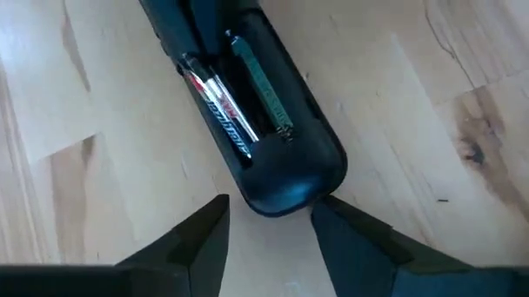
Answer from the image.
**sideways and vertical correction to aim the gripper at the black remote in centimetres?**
left 0.7 / up 3.9

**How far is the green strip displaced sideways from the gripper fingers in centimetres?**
left 0.6

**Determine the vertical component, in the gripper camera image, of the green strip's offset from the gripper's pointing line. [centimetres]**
up 4.4

